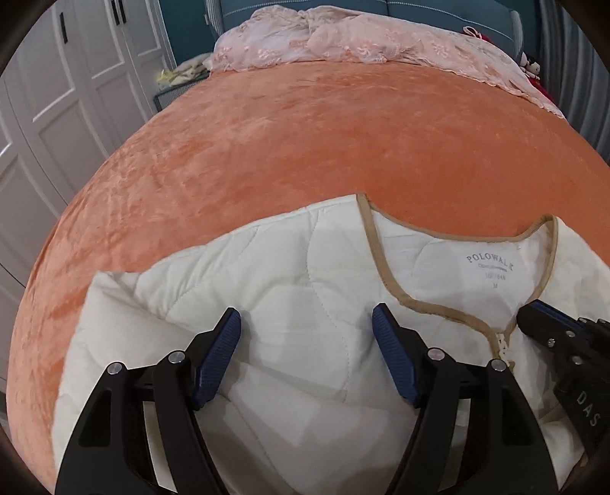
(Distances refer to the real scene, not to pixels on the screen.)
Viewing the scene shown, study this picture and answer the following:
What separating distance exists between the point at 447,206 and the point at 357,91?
31.9 cm

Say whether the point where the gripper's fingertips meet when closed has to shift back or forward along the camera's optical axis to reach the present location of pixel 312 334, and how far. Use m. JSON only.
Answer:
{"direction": "back", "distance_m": 0.024}

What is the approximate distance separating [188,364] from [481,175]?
0.280m

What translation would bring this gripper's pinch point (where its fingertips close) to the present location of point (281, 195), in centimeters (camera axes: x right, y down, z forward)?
(-2.0, -7.9, 5.9)

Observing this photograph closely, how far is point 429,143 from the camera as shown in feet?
0.741

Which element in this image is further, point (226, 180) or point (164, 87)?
point (164, 87)

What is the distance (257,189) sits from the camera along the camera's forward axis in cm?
19.8

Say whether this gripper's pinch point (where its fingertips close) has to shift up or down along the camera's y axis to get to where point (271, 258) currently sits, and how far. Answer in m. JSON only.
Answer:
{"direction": "up", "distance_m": 0.029}

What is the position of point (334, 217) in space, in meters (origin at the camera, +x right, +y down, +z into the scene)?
(0.018, -0.019, 0.140)

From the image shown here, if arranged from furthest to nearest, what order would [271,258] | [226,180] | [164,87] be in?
[164,87] > [226,180] > [271,258]

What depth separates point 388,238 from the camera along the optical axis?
0.443ft

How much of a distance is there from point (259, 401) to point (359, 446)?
0.154 feet

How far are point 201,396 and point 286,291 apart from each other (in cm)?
6.9

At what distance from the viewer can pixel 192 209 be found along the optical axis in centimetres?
19.4

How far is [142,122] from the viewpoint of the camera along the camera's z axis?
3.157 feet

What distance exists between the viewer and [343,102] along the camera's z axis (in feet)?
1.040

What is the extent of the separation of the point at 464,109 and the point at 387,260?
1.351 ft

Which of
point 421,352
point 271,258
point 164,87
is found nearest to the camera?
point 421,352

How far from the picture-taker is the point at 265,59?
2.085 feet

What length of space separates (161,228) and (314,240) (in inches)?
5.69

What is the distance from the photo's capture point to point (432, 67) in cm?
57.1

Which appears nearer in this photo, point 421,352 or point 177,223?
point 421,352

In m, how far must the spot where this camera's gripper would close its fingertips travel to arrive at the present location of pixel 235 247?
0.055

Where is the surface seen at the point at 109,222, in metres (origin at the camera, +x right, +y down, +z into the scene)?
(-0.227, -0.030, 0.202)

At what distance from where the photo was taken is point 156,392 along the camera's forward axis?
0.050m

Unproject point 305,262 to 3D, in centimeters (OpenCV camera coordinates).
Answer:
(0.0, 0.7, 12.6)

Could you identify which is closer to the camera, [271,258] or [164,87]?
[271,258]
